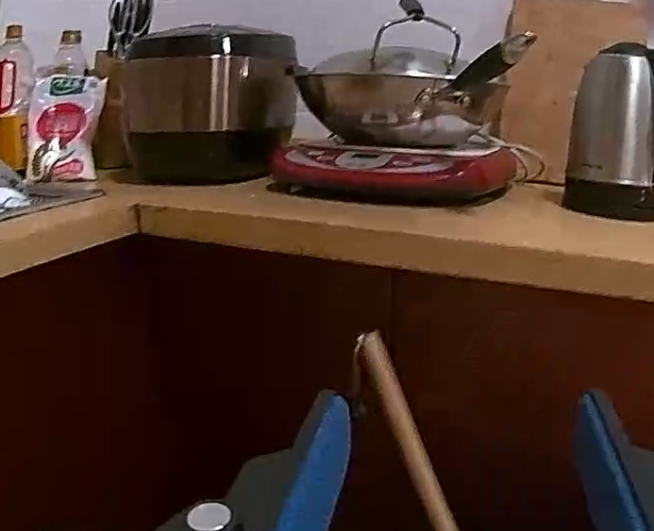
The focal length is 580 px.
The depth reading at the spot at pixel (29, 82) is 918 mm.
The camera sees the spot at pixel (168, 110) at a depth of 809 mm.
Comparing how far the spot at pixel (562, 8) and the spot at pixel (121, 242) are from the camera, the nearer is the spot at pixel (121, 242).
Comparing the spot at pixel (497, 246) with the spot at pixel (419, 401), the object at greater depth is the spot at pixel (419, 401).
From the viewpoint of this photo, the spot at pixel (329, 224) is 610 mm away.
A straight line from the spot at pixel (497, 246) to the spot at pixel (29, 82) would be 864 mm long.
